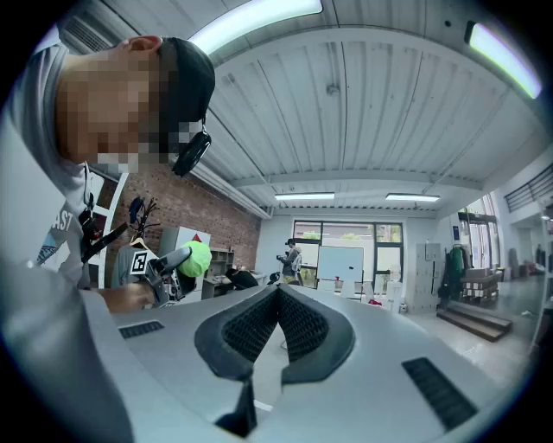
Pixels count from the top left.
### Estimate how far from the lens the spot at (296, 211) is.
4.07 meters

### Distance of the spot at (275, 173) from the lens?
2.43 meters

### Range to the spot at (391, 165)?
1.61 meters

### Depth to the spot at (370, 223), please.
3.52 meters

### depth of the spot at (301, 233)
4.21 meters

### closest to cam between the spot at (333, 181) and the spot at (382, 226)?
the spot at (333, 181)

